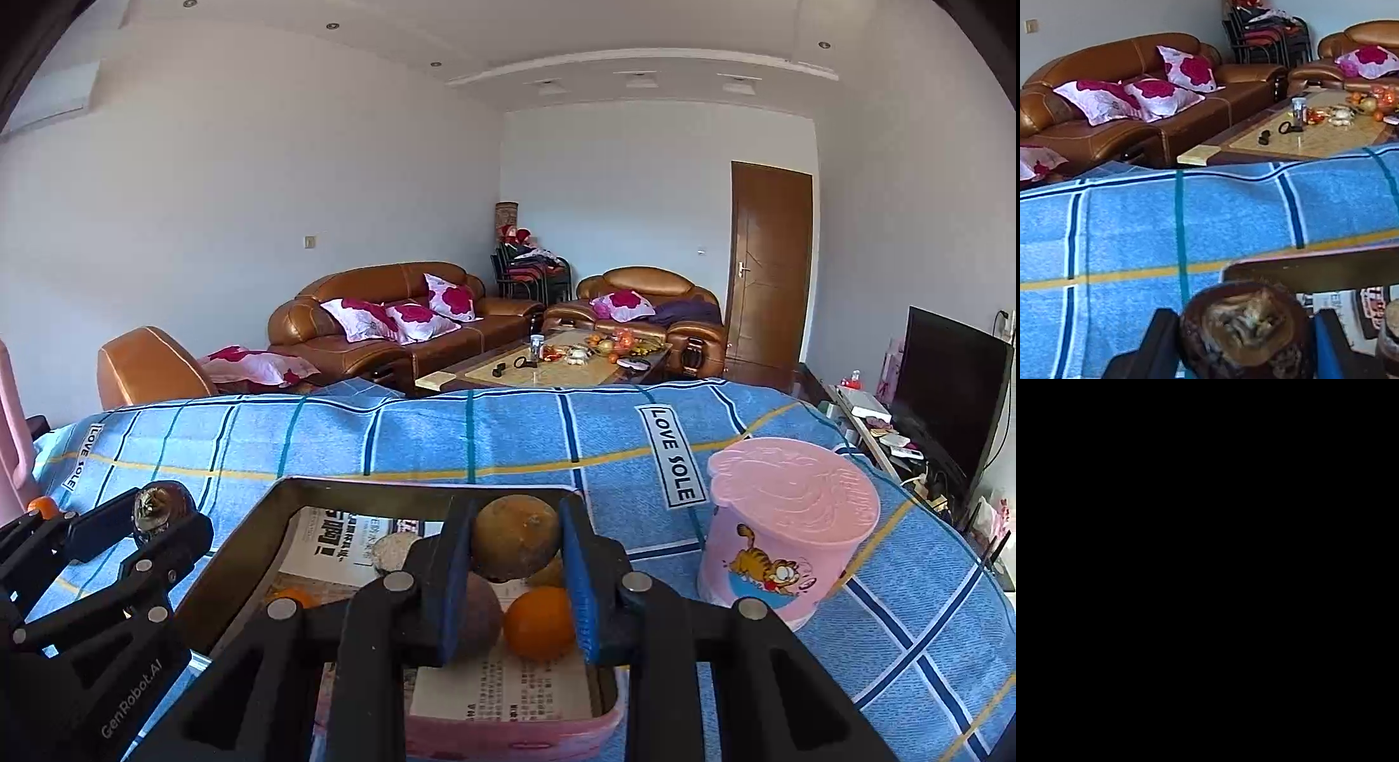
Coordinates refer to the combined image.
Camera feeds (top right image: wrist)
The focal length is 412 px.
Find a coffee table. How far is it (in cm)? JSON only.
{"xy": [1311, 130], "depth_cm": 165.9}
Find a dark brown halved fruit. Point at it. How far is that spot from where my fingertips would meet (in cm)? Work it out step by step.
Where the fingertips would meet: at (1244, 323), depth ≈ 13.1 cm
Dark brown halved fruit: at (1247, 345), depth ≈ 10.4 cm
Ahead = object depth - fingertip depth = 10.4 - 13.1 = -2.7 cm
Right of the fingertips ≈ 0.1 cm
Down from the fingertips ≈ -0.1 cm
Total distance = √(ahead² + right² + down²) = √((-2.7)² + 0.1² + (-0.1)²) = 2.7 cm
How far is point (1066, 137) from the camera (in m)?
1.875
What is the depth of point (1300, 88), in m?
3.217
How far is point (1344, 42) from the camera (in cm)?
345.8
